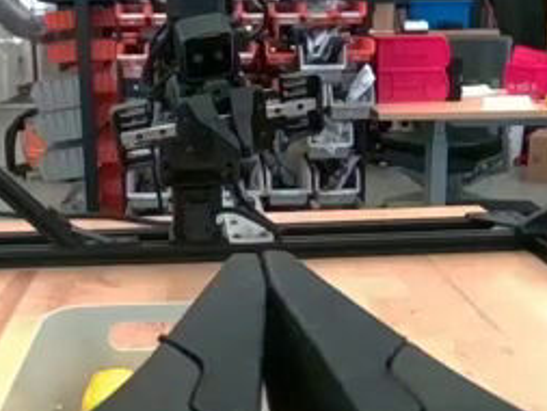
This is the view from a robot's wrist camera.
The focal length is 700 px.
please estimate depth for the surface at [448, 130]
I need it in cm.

The range from the camera to the surface at [448, 130] is 271.8 cm.

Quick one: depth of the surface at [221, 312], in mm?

From the viewpoint of this photo, the surface at [221, 312] is 82 mm away.

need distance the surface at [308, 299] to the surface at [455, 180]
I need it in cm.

The surface at [308, 299] and the surface at [455, 180] are 277.3 cm apart.

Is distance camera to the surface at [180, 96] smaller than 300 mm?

nope

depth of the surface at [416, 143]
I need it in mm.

The surface at [416, 143] sits 2719 mm from the camera.

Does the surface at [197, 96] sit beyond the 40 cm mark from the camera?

yep

